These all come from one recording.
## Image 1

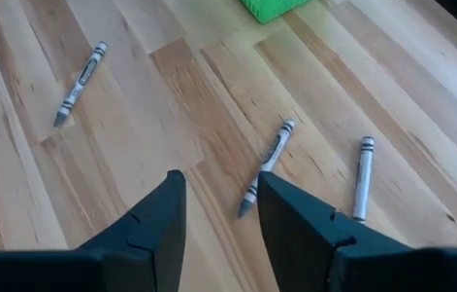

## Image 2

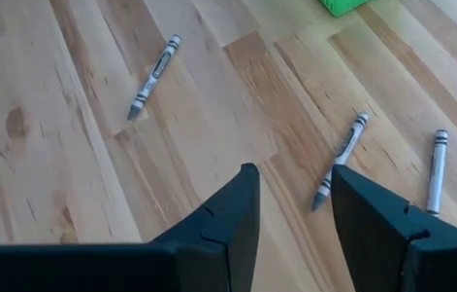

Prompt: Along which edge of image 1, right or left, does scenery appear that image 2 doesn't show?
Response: Right.

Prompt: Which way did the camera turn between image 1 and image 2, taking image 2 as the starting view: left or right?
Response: Right.

